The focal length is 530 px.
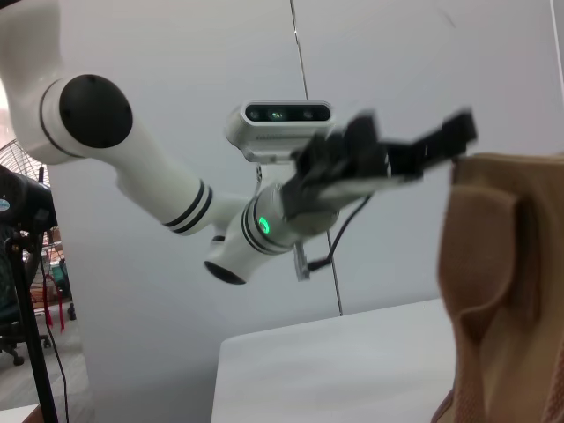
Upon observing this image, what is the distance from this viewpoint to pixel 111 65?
82.3 centimetres

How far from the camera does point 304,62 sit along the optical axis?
33.18 inches

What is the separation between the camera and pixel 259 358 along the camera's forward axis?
28.13 inches

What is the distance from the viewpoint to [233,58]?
2.742 ft

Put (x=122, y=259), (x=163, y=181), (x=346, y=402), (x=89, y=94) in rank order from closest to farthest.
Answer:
(x=89, y=94) → (x=163, y=181) → (x=346, y=402) → (x=122, y=259)

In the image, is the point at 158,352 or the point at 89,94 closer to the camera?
the point at 89,94

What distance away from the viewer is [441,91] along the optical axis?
2.794ft

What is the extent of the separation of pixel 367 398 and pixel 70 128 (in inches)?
14.87

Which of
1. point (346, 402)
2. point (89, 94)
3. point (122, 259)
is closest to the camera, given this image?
point (89, 94)

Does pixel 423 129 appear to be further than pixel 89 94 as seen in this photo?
Yes

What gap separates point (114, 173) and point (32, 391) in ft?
7.022

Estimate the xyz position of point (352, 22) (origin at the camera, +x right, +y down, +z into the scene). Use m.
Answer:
(0.100, -0.299, 0.843)

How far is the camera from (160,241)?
83.1 centimetres

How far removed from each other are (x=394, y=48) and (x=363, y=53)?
0.049m

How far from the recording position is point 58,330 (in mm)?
3249

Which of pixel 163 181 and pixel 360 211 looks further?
pixel 360 211

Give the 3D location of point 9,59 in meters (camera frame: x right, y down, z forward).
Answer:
(-0.222, -0.122, 0.429)

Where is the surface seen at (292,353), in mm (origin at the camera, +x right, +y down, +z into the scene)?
(5, 187, 707)

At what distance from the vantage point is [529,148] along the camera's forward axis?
860mm

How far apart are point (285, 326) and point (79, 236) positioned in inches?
13.71

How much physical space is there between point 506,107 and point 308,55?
32.4 cm

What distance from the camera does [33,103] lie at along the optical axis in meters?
0.438

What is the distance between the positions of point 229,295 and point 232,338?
66mm
